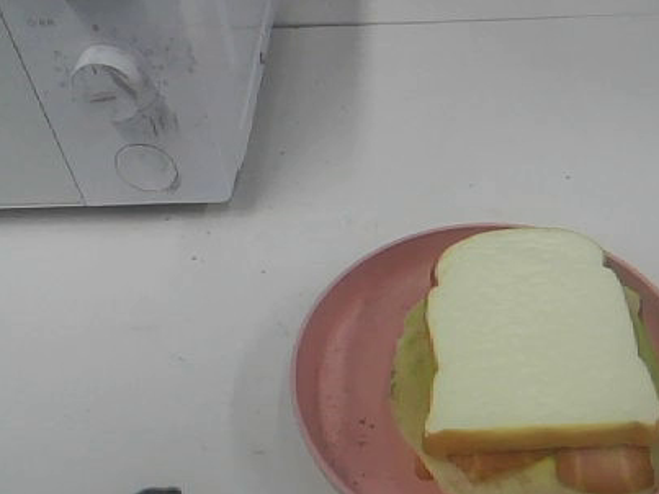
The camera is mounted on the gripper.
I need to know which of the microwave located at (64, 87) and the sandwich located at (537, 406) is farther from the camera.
microwave
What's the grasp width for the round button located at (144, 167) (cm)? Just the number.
3.6
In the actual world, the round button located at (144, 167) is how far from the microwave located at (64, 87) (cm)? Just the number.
6.2
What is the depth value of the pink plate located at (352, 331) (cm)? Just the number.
45.8
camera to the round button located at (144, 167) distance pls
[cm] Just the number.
50.0
